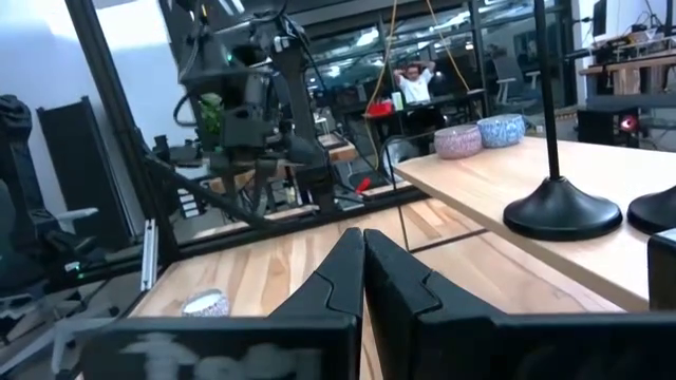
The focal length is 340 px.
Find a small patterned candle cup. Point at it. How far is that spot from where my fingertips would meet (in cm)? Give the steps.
Where the fingertips would meet: at (369, 248), depth ≈ 10.9 cm
Small patterned candle cup: at (456, 138), depth ≈ 46.5 cm
Forward = object depth - fingertip depth = 46.5 - 10.9 = 35.6 cm
Right of the fingertips ≈ 15.3 cm
Down from the fingertips ≈ -8.8 cm
Total distance = √(forward² + right² + down²) = √(35.6² + 15.3² + (-8.8)²) = 39.7 cm
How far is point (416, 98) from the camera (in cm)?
404.3
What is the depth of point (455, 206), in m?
0.324
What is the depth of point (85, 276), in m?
0.772
